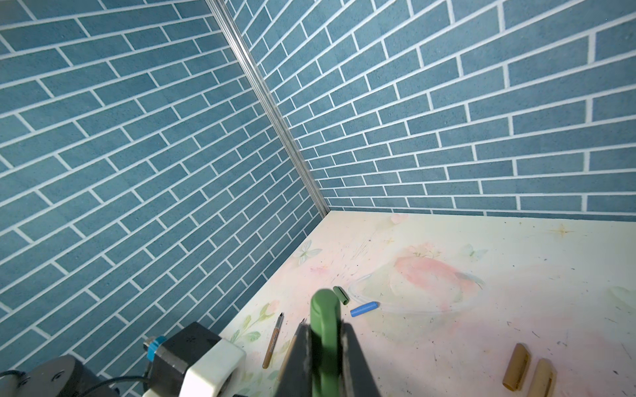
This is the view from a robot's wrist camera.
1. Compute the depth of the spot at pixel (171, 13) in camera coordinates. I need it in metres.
0.594 metres.
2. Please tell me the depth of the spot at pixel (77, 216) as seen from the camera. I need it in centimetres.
48.7 centimetres.
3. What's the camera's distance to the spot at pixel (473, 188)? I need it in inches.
20.3 inches.
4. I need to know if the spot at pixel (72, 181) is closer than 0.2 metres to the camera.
No.
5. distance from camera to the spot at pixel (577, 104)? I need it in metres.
0.344 metres.
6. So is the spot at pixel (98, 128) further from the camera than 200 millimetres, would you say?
Yes.
